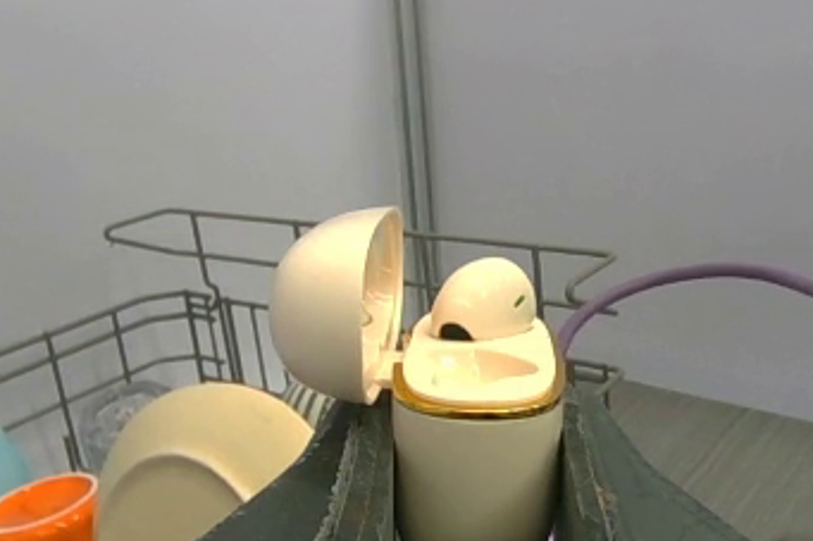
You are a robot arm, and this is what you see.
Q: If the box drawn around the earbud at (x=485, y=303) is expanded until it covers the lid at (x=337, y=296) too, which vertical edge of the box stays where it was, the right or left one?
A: right
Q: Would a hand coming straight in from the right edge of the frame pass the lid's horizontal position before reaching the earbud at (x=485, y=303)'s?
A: no
